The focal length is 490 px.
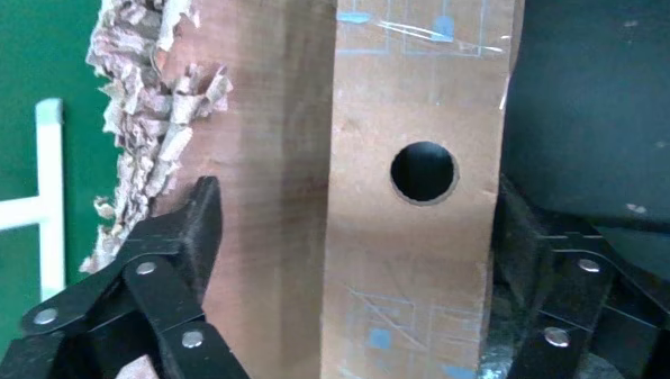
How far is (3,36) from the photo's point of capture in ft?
1.19

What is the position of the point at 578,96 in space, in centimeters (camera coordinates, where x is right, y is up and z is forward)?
(12.7, 4.9, 25.7)

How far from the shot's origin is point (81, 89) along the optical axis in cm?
35.3

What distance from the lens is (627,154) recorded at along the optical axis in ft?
0.84

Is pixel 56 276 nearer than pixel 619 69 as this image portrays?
No

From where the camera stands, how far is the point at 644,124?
25.1cm

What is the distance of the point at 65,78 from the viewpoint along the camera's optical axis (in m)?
0.35

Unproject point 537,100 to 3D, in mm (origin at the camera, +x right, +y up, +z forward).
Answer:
(108, 47, 262)

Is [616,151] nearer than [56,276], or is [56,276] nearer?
[616,151]

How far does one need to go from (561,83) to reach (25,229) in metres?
0.40

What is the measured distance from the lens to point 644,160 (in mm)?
253

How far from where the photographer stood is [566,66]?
25.6cm

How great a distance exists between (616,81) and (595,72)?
0.01 meters

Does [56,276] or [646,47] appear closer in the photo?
[646,47]

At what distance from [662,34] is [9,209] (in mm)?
451

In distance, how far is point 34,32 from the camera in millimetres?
355

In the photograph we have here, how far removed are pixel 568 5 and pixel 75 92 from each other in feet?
1.08

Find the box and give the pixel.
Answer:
(416, 69)
